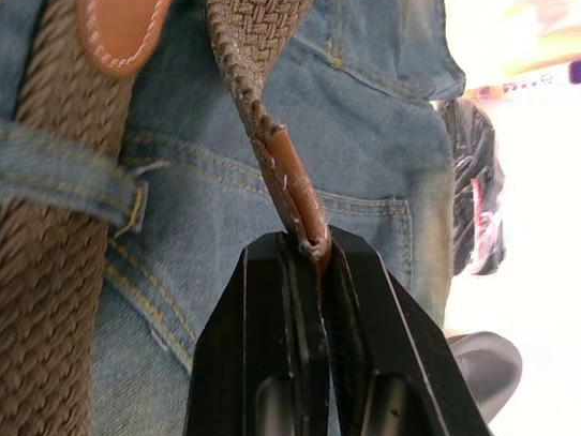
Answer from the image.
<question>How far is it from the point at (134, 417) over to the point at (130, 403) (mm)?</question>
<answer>About 6 millimetres apart.</answer>
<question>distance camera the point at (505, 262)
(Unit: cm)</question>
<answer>About 54 centimetres.</answer>
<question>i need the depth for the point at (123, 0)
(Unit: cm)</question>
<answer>The depth is 9 centimetres.</answer>
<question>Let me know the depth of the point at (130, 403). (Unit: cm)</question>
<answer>Somewhere near 12 centimetres.</answer>
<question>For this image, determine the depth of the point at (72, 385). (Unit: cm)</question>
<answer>The point at (72, 385) sits about 9 centimetres away.</answer>
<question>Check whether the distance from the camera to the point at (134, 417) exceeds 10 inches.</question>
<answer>no</answer>
